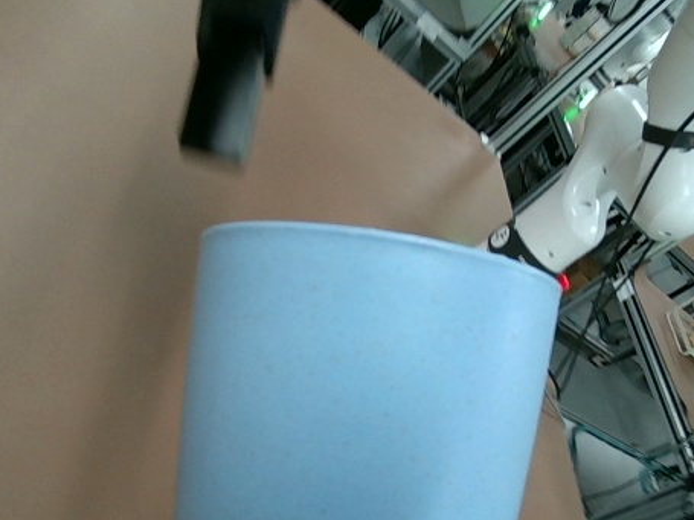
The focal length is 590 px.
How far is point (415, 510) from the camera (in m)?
0.096
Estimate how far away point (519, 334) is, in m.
0.102
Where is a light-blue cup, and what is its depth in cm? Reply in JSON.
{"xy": [369, 363], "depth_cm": 9.1}
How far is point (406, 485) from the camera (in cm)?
9.5
